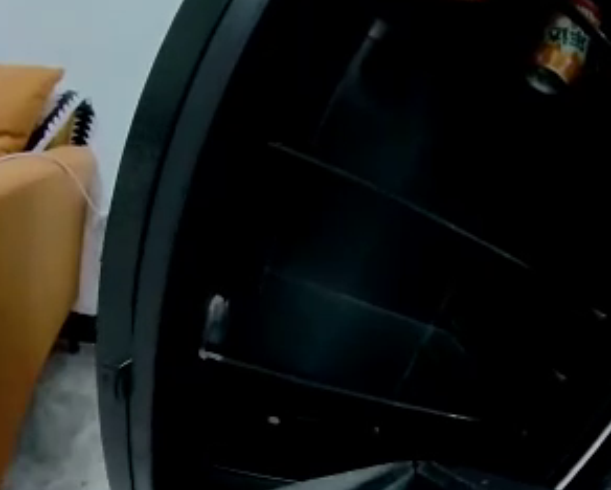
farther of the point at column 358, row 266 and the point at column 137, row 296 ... the point at column 358, row 266
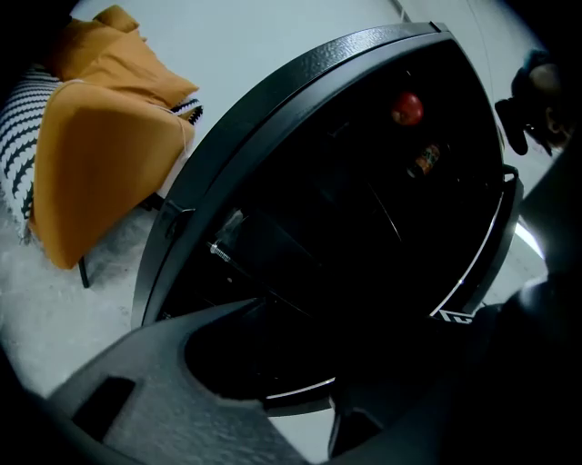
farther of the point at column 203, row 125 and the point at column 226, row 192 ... the point at column 203, row 125
